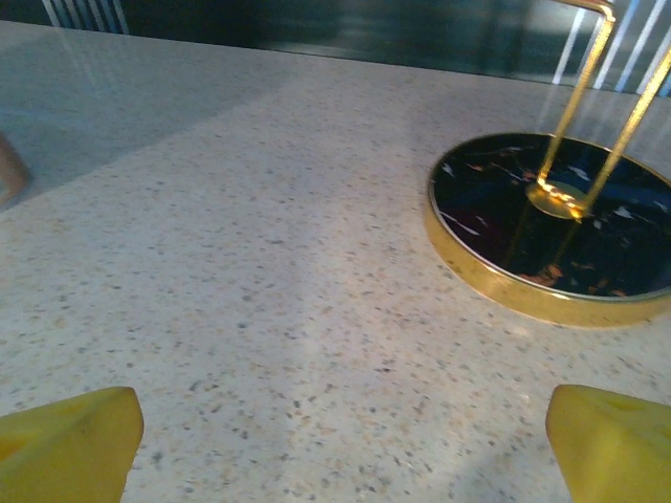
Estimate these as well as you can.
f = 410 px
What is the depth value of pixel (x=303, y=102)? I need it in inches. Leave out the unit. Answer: 14.7
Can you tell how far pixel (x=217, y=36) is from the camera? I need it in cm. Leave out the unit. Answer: 47.9
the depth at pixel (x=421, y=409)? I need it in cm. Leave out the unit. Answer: 17.7
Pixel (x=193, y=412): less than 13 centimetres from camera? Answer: No.
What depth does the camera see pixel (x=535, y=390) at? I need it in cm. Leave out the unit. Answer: 18.2
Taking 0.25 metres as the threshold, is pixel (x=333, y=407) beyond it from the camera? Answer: No.
